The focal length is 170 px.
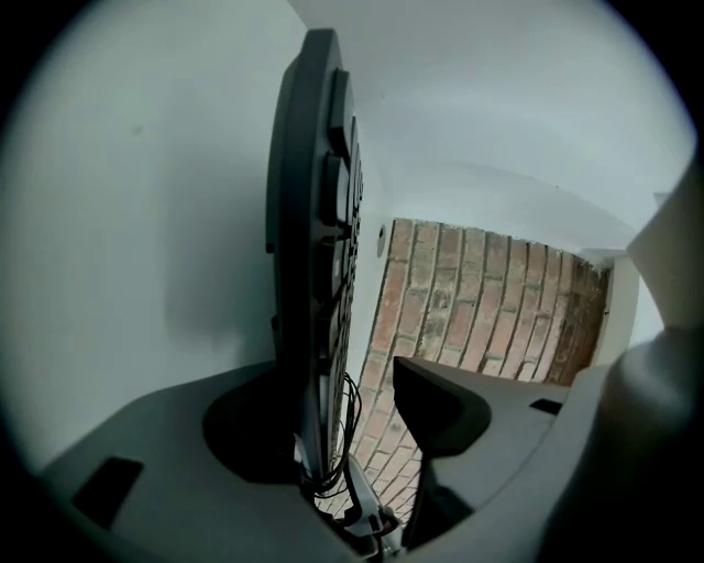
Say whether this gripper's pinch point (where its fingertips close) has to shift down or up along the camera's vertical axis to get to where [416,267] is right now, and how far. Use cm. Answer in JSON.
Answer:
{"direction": "up", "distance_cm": 8.4}

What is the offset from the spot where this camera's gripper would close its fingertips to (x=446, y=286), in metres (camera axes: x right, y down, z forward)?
(0.205, -0.041, 0.231)

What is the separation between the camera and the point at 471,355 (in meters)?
0.318

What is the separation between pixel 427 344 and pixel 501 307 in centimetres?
19.2

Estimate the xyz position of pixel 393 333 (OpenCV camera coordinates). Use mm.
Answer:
(102, 127, 382)

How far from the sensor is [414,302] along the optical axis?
0.366 meters

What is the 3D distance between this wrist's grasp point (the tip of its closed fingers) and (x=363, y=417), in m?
0.454

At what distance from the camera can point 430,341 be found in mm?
352

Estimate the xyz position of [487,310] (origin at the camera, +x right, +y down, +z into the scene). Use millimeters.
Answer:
(307, 66, 308)

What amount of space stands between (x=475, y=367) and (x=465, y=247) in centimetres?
28.3

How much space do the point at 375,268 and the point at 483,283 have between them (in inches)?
9.72

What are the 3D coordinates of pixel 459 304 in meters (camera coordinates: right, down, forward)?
(0.242, 0.051, 0.331)

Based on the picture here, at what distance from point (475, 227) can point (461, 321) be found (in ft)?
0.713

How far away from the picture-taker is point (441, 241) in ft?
1.130

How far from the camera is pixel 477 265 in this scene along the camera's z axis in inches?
12.45

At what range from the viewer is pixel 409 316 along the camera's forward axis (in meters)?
0.369

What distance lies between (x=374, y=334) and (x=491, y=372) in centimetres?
30.7

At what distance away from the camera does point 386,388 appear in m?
0.385

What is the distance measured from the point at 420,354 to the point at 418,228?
30.0cm

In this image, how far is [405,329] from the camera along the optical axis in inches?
14.65

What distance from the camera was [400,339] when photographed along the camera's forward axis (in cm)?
37.5
